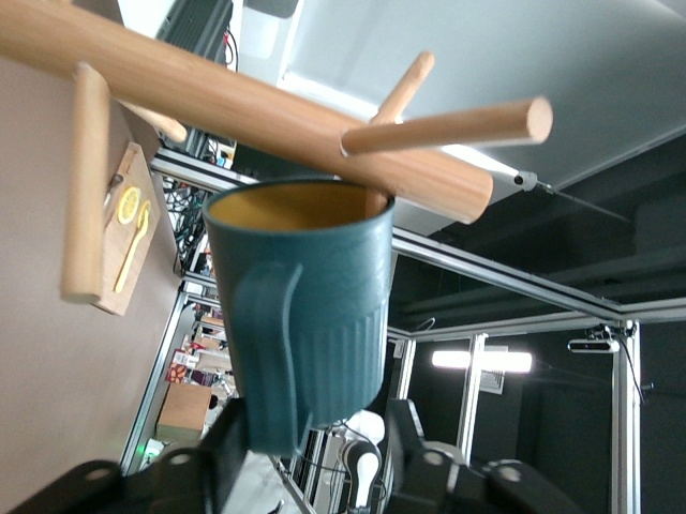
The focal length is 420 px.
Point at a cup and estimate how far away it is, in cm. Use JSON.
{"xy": [301, 248], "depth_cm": 11.9}
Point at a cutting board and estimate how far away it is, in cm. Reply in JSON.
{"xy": [134, 170], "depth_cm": 65.1}
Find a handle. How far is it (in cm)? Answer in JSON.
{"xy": [261, 313], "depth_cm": 11.5}
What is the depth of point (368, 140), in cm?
14.2
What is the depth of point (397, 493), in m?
0.092
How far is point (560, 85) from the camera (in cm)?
271.2
